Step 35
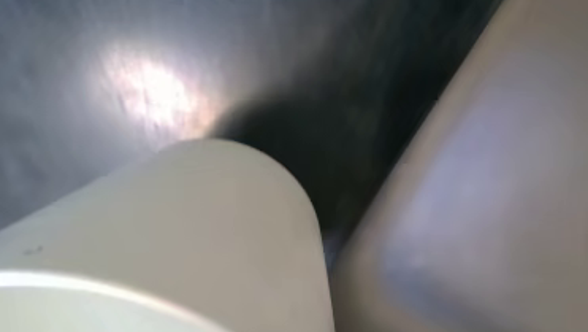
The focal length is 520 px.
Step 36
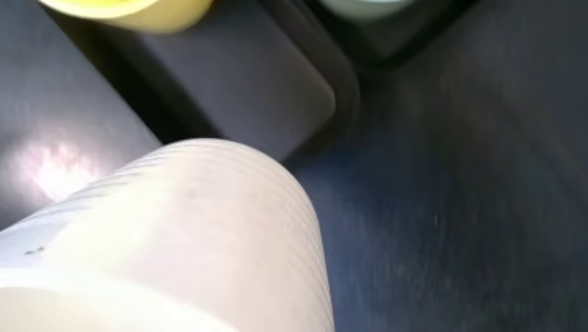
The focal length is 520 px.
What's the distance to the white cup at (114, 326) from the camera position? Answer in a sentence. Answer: The image puts the white cup at (114, 326) at a depth of 11.2 cm.
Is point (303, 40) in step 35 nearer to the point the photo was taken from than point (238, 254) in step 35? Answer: No.
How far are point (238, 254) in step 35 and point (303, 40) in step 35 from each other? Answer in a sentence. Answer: Between point (238, 254) in step 35 and point (303, 40) in step 35, the distance is 8.2 cm.
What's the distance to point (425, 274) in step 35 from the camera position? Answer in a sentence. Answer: The depth of point (425, 274) in step 35 is 16.0 cm.
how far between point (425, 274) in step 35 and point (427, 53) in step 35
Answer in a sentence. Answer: The actual distance between point (425, 274) in step 35 and point (427, 53) in step 35 is close to 6.8 cm.
